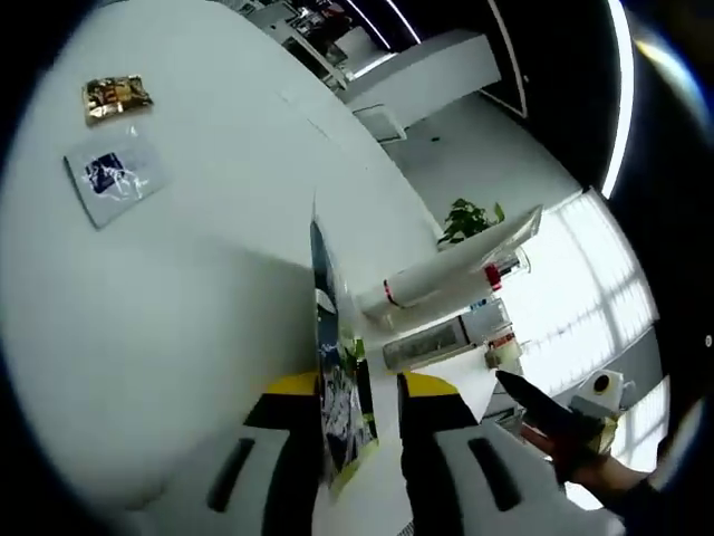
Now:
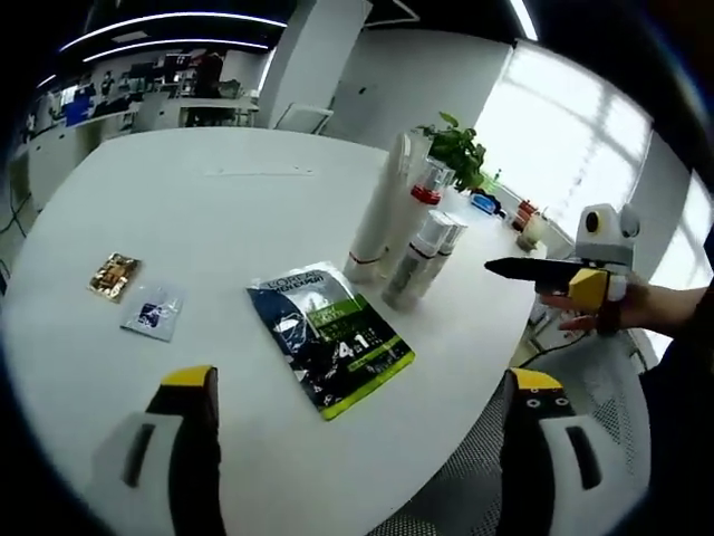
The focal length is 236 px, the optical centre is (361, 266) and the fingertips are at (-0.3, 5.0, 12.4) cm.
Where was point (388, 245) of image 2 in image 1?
[423, 299]
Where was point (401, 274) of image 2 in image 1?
[427, 340]
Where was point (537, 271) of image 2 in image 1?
[533, 402]
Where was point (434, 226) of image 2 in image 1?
[494, 315]
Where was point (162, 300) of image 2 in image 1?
[134, 166]
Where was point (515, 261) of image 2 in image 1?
[525, 385]
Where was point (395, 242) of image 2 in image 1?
[431, 302]
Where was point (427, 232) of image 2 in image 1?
[482, 317]
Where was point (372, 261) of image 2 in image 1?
[398, 306]
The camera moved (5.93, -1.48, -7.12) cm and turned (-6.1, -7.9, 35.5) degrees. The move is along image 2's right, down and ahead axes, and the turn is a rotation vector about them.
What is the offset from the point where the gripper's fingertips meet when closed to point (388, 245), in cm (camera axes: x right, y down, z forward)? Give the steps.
Same point in image 1: (423, 299)
Lens distortion: small
With the camera's turn undone = (423, 299) rotated by (6.1, 7.9, -35.5) degrees = (458, 222)
Disparity in x = 458 − 388 = 70 px
Pixels from centre = 458 − 361 = 97 px
Depth = (focal length × move right − pixels from centre × move ahead) / disparity = (236 × 5.93 − 97 × (-7.12)) / 70 = (1399.48 − (-690.64)) / 70 = 2090.12 / 70 = 29.9 cm
Right of the camera ≈ 3.5 cm
Down from the camera ≈ -2.8 cm
Offset = (right, down, depth) − fingertips = (3.5, -2.8, 29.9) − (-0.3, 5.0, 12.4) = (3.8, -7.8, 17.5) cm
Between the fingers? no
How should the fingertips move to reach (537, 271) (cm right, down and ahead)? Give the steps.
Same point in image 1: (533, 402)
Lens distortion: too large to triangulate
Depth by eye ≈ 23.0 cm
Right of the camera ≈ 21.5 cm
Down from the camera ≈ 0.6 cm
Offset = (right, down, depth) − fingertips = (21.5, 0.6, 23.0) − (-0.3, 5.0, 12.4) = (21.8, -4.4, 10.6) cm
Between the fingers? no
